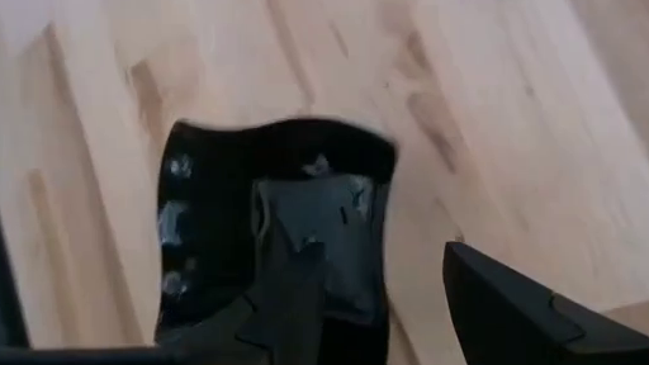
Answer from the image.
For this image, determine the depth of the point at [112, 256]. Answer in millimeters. About 218 millimeters from the camera.
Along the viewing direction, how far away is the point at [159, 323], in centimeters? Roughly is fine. Estimated at 15 centimeters.
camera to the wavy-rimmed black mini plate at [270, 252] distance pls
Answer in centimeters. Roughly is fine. About 13 centimeters from the camera.
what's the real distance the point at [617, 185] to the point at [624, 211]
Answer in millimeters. roughly 7 millimeters
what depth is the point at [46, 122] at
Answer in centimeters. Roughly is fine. The camera is 25 centimeters from the point at [46, 122].
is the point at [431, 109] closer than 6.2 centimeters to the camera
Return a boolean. false
